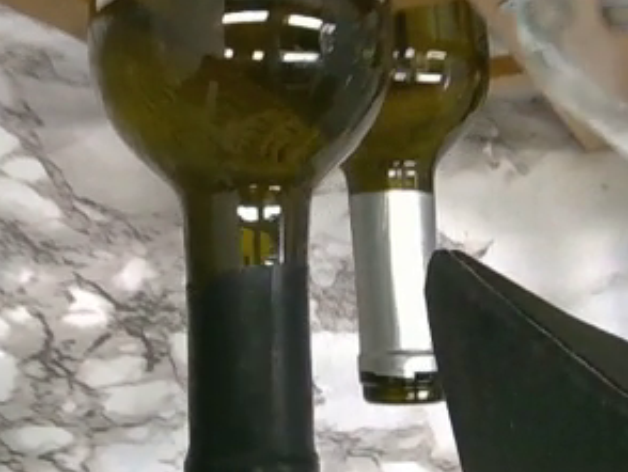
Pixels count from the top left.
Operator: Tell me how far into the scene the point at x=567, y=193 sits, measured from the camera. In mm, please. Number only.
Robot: 421
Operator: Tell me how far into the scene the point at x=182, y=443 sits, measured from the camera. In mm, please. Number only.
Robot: 337
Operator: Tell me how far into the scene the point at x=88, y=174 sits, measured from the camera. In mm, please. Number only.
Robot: 335
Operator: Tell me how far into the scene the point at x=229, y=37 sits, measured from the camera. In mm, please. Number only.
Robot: 171
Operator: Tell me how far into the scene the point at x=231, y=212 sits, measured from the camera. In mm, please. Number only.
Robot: 185
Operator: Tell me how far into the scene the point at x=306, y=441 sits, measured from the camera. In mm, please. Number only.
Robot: 189
